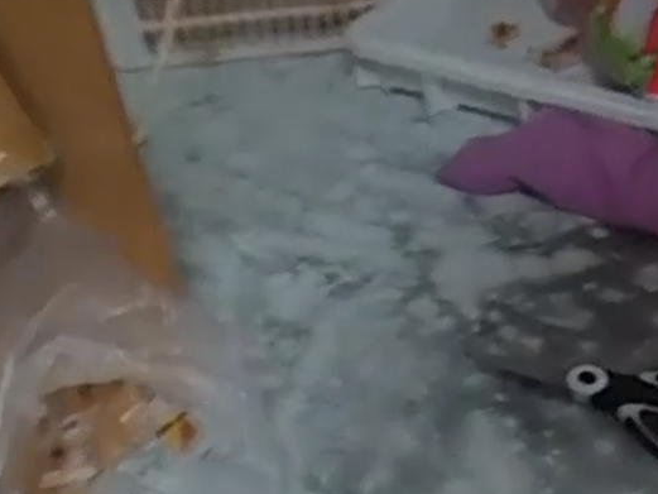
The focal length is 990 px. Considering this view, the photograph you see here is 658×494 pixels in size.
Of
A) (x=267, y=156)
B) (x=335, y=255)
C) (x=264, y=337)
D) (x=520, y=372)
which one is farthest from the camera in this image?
(x=267, y=156)

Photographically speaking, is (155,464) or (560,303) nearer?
(155,464)

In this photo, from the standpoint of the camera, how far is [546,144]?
80.2 cm

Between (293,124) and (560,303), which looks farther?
(293,124)

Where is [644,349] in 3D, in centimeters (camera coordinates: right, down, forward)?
(20.9, 6.7, 63.6)

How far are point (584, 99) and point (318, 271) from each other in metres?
0.263

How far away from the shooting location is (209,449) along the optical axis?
0.610 metres

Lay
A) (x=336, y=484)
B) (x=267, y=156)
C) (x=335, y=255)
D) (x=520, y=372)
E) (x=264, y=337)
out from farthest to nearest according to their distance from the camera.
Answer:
(x=267, y=156), (x=335, y=255), (x=264, y=337), (x=520, y=372), (x=336, y=484)

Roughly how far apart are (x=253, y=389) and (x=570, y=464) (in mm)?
210

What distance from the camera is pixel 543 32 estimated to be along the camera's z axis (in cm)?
96.0

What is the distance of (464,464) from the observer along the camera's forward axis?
0.572 metres

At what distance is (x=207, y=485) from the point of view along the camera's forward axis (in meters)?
0.589

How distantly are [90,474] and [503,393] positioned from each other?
25.7cm

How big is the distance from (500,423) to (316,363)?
5.78 inches

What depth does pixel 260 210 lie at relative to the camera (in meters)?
0.859

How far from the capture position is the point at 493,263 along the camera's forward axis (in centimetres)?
73.0

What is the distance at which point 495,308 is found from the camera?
26.95 inches

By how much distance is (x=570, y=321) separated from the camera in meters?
0.669

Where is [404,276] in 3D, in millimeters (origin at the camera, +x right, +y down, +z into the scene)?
(57, 22, 733)

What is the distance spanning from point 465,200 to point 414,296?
0.138 metres

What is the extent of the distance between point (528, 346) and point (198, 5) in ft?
2.113

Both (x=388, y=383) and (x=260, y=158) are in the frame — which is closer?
(x=388, y=383)

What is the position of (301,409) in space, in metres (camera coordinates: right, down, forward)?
(-0.018, 0.108, 0.654)
